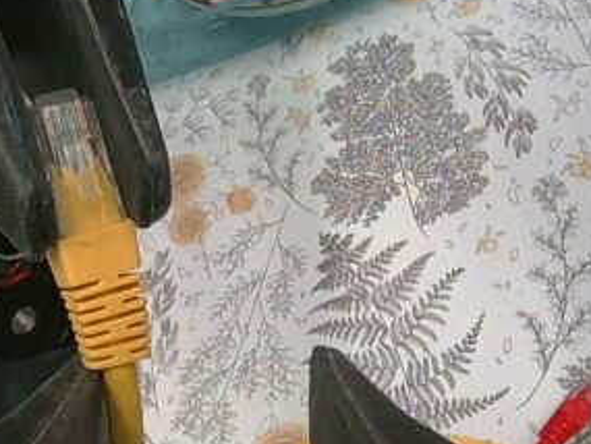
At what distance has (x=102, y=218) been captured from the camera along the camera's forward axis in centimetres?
12.2

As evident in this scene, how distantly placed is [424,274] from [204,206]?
0.159 m

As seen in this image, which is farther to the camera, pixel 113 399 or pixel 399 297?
pixel 399 297

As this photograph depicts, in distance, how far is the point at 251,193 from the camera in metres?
0.529

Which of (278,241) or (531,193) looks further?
(278,241)

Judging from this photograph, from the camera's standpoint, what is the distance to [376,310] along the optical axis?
1.499 feet

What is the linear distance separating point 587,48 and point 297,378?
0.836 ft

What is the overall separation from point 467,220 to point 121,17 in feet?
1.182

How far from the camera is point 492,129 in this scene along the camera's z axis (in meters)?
0.489

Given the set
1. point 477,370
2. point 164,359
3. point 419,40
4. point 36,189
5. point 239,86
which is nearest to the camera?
point 36,189

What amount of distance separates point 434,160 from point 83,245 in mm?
390

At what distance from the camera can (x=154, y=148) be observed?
0.401ft

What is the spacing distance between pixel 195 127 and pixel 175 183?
4.7 centimetres

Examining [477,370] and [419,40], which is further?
[419,40]

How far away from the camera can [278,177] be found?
528mm

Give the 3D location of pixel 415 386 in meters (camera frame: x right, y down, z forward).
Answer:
(0.062, 0.086, 0.427)

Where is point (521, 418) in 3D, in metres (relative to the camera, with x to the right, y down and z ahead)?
(0.108, 0.095, 0.401)

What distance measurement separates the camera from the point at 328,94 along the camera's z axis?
0.549m

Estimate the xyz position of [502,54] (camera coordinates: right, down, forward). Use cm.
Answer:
(12.5, -10.1, 51.3)

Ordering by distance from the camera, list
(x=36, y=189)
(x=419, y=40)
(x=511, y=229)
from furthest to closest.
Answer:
(x=419, y=40)
(x=511, y=229)
(x=36, y=189)

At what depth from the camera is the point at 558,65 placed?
1.626 ft

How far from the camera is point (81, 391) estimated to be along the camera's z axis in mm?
114

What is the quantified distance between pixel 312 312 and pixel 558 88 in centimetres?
19.2
